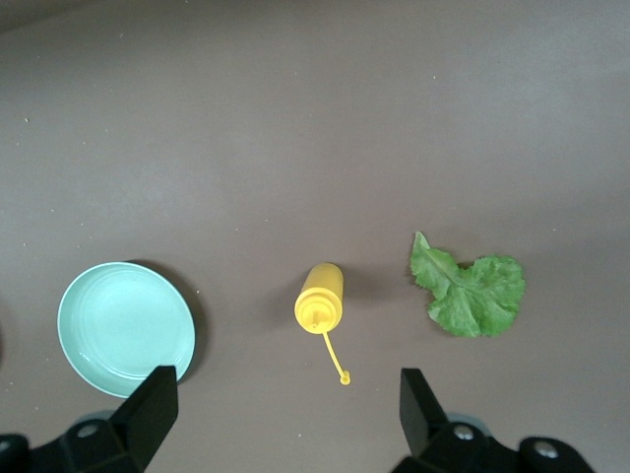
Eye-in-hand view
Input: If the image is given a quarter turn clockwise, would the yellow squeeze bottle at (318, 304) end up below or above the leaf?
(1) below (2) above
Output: (2) above
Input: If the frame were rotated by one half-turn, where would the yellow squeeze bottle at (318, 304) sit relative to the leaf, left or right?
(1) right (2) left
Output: (1) right
